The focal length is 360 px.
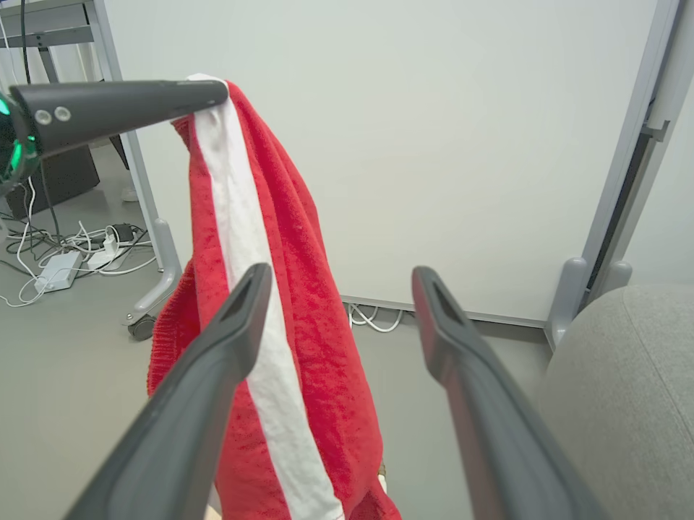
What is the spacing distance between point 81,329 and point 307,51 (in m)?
0.87

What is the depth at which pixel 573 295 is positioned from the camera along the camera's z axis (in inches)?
28.18

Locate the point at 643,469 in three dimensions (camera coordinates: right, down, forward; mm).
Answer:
(235, 167, 268)

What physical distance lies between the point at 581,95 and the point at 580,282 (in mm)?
353

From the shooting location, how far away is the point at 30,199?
60.80 inches

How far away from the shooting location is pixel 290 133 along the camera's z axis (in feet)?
2.29

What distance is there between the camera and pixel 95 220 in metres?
1.58

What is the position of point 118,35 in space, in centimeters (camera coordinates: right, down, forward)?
(-46.1, -45.5, 68.2)

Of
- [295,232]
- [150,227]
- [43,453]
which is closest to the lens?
[295,232]

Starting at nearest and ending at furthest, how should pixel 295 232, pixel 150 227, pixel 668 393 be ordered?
1. pixel 295 232
2. pixel 668 393
3. pixel 150 227

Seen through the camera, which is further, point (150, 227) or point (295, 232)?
point (150, 227)

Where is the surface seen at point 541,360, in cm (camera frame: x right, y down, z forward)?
(42.7, 22.3, 77.4)

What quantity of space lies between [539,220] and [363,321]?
18.04 inches

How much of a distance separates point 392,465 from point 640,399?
1.294ft

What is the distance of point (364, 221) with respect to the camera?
75.3 centimetres

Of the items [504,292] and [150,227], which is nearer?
[504,292]

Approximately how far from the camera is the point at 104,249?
119.3 centimetres

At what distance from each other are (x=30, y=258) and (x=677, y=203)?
5.978 ft

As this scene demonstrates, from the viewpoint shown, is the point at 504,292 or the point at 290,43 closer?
the point at 290,43

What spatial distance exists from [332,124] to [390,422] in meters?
0.57

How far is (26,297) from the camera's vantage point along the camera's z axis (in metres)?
1.01

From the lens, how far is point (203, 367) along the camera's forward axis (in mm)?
71

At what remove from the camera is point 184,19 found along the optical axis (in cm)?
63.8
